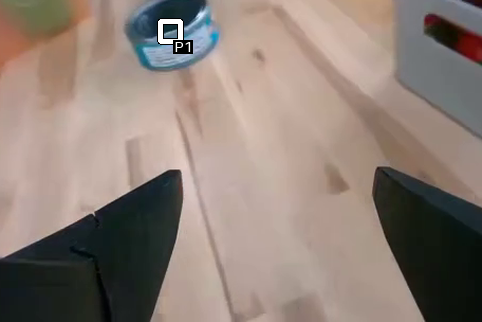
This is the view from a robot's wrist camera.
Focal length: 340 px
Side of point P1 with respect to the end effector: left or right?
Left.

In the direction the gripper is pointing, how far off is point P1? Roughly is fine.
0.22 m.

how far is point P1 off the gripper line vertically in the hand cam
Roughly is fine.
0.03 m up.

